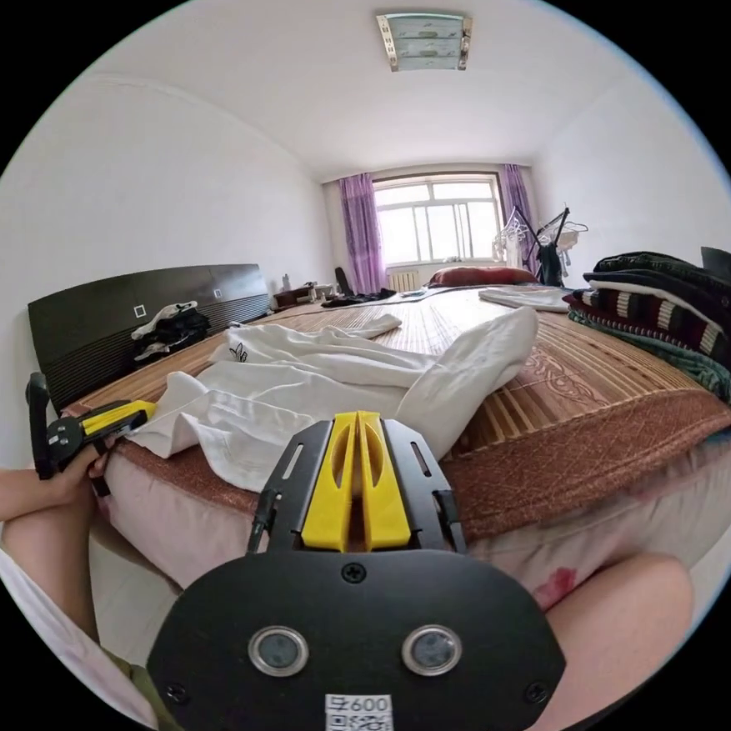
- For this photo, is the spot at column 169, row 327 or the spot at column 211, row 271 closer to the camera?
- The spot at column 169, row 327.
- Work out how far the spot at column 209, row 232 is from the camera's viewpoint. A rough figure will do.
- ~182 centimetres.
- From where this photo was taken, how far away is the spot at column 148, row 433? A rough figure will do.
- ~27 centimetres.
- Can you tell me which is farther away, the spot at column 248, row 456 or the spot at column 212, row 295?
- The spot at column 212, row 295.
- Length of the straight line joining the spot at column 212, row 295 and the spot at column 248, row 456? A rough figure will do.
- ~221 centimetres.
